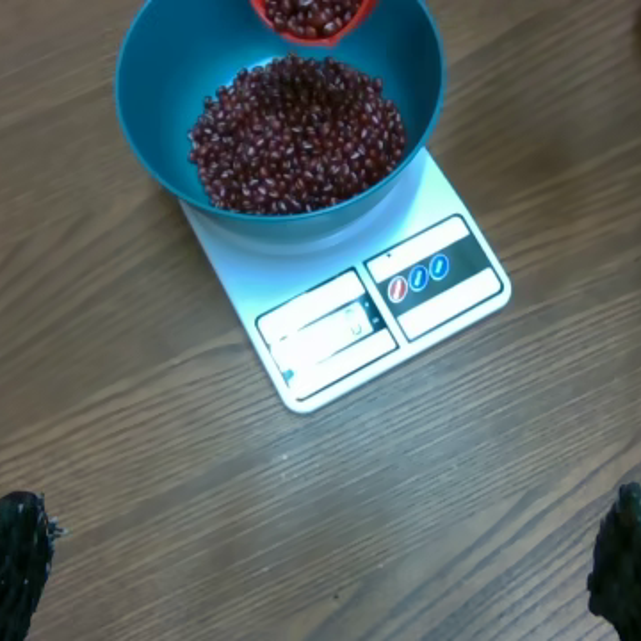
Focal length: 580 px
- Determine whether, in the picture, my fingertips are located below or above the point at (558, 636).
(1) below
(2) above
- 2
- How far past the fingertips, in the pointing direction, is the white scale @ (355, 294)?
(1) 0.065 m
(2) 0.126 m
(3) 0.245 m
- 3
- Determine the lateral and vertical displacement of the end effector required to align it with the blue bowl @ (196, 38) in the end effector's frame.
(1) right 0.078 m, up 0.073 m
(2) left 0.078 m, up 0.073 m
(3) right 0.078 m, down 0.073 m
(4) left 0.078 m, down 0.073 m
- 2
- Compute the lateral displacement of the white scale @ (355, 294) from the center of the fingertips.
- Right 0.015 m.
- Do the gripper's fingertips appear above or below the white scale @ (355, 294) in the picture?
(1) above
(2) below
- 2
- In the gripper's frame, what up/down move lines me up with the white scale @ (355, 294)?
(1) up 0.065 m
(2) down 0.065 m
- 2
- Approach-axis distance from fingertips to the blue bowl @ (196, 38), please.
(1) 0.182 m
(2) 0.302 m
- 2
